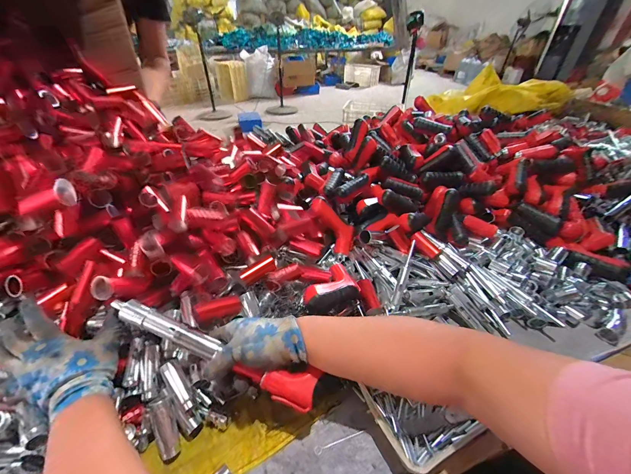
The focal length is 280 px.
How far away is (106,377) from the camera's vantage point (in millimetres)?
354

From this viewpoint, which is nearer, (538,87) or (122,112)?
(122,112)

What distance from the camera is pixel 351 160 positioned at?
2.537 ft

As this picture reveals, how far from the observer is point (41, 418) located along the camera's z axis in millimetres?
328

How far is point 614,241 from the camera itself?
0.686m

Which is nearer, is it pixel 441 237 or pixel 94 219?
pixel 94 219

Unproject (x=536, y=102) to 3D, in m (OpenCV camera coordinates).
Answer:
(1.063, -0.645, 1.332)

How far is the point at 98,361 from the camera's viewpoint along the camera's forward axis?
35.0 centimetres

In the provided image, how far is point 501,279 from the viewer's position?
1.819ft

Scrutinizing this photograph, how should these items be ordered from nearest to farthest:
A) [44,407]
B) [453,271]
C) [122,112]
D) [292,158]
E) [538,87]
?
[44,407], [453,271], [122,112], [292,158], [538,87]

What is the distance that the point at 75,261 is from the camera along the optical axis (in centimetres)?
39.8

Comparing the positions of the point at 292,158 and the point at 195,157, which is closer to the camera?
the point at 195,157

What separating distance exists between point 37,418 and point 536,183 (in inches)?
40.00

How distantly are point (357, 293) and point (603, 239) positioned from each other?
679 mm

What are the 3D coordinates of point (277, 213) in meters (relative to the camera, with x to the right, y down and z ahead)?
(-0.078, -0.048, 0.575)

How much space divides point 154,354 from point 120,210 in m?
0.265

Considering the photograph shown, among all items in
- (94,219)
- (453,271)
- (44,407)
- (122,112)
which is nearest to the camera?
(44,407)

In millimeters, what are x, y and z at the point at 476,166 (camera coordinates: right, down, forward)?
(403, -175, 691)

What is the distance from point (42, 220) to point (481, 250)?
0.818 metres

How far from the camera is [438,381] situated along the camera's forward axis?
301mm

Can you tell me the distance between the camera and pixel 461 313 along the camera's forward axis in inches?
20.25

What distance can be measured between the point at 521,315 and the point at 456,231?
0.660 feet

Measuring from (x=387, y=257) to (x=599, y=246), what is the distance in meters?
0.593
